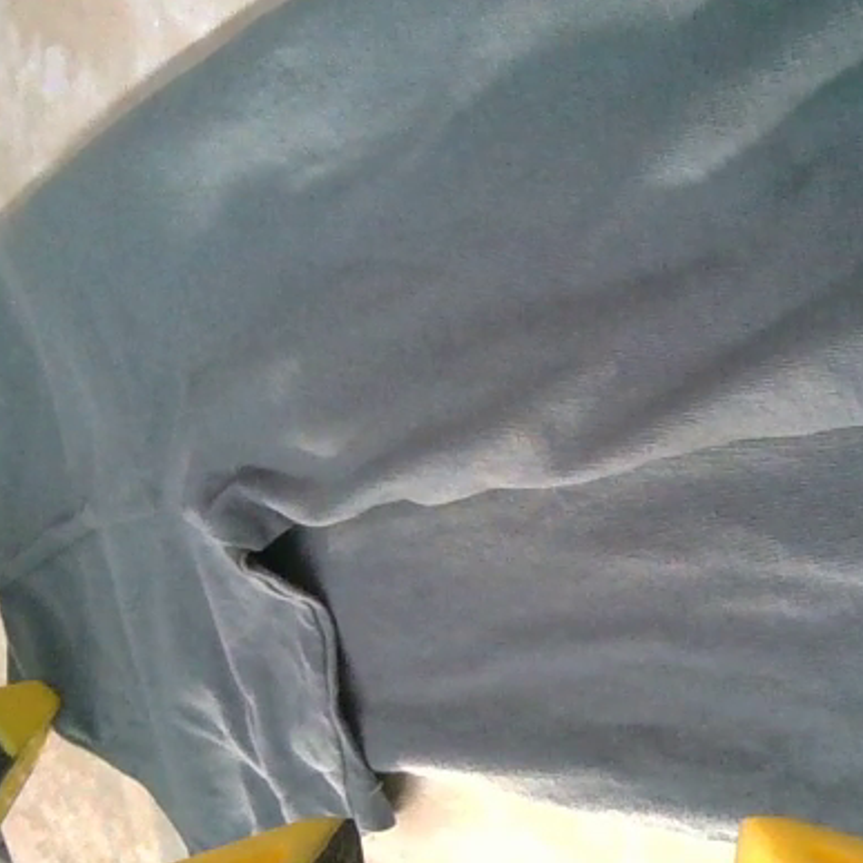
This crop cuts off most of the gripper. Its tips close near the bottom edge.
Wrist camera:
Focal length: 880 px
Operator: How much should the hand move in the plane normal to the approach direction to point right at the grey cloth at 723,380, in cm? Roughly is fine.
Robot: Move the gripper 4 cm to the right and 2 cm up.
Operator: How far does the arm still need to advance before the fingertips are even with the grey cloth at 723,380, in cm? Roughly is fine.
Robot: 11 cm from the fingertips.
